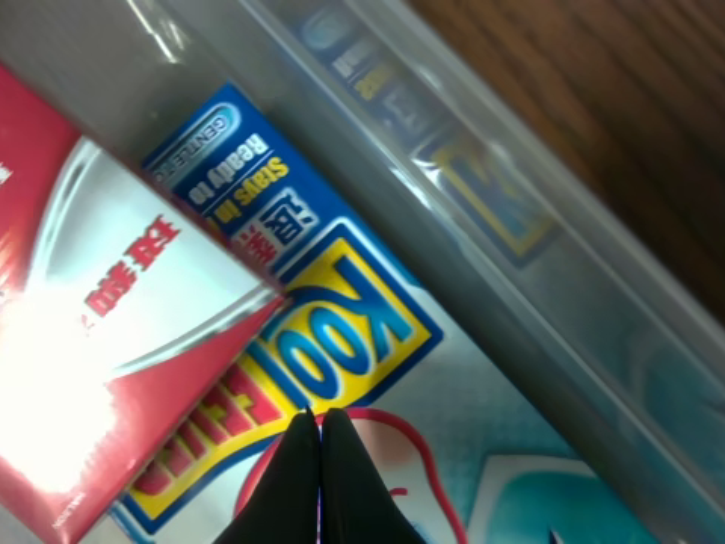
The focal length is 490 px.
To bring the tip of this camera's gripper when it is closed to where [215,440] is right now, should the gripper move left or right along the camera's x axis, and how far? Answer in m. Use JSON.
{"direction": "left", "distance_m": 0.028}

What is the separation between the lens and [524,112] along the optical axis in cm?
16.0

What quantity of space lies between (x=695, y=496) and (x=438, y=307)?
0.103m

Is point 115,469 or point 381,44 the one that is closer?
point 115,469

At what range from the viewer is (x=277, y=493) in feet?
0.204

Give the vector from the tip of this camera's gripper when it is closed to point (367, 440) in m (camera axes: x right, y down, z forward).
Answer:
(0.010, 0.007, 0.028)

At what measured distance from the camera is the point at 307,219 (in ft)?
0.410

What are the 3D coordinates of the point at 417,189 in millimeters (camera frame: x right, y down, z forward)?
(17, -26, 158)

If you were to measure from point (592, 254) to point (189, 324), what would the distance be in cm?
12.3

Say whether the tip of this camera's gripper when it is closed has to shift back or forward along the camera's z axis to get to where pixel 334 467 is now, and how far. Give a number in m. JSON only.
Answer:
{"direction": "back", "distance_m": 0.024}

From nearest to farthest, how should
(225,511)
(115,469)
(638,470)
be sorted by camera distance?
(115,469) < (225,511) < (638,470)

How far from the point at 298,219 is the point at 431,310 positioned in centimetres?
4.1

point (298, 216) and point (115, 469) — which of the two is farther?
point (298, 216)

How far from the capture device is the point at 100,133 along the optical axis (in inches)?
6.19

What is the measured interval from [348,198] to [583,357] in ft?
0.288

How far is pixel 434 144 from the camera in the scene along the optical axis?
159 millimetres

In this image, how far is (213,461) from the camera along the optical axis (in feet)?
0.395

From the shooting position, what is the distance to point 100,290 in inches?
3.77

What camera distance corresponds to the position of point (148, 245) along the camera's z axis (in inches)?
3.82

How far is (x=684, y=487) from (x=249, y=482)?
129 millimetres

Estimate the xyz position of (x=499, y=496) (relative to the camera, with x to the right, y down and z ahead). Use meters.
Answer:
(0.033, 0.055, 0.123)

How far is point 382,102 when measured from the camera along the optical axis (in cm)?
15.9

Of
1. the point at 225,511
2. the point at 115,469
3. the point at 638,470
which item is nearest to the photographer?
the point at 115,469

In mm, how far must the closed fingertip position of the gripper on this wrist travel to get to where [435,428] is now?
40

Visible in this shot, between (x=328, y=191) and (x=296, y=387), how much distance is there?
5.0cm

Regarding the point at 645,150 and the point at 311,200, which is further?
the point at 645,150

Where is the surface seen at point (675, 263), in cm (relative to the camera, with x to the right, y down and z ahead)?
(9.6, -0.3, 15.8)
